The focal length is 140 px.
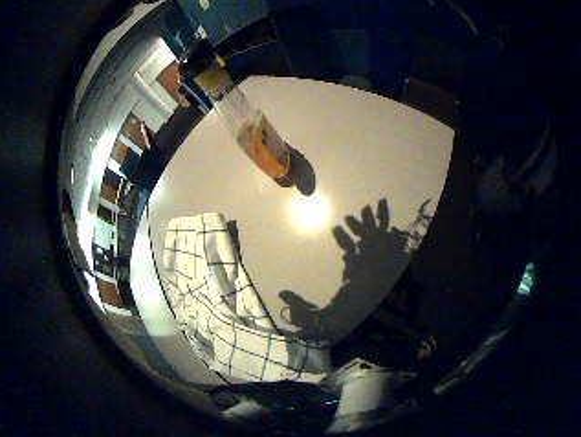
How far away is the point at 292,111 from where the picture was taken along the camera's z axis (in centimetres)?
27.1

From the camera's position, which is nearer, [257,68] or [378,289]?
[378,289]

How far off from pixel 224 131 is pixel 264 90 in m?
0.21

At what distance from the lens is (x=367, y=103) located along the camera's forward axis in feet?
0.65

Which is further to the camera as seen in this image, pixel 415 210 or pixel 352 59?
pixel 352 59

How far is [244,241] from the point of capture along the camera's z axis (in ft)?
0.82

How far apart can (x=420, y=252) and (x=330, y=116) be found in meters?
0.35

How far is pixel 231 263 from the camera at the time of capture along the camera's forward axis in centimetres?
23.1

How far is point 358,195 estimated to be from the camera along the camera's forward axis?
0.19m

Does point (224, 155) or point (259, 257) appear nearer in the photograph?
point (259, 257)

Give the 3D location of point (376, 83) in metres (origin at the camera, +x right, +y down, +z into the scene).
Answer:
(0.731, -1.118, 0.645)

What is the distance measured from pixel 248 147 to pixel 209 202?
0.21 m

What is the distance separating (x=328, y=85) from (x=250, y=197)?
1.183 ft

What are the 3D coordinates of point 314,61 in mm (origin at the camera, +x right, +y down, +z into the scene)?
(165, -1354, 680)

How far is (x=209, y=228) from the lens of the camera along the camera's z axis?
0.760ft

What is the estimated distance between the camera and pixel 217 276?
21.7cm

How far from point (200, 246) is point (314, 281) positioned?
0.643 ft

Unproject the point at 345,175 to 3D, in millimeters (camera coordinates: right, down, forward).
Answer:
(88, -66, 199)

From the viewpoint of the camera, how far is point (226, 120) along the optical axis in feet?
0.42

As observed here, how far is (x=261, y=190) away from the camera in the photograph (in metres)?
0.26

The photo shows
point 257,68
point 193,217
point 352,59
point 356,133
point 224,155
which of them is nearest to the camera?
point 356,133

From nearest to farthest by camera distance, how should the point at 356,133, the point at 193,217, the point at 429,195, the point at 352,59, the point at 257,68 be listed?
the point at 429,195
the point at 356,133
the point at 193,217
the point at 352,59
the point at 257,68

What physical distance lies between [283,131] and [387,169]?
232mm
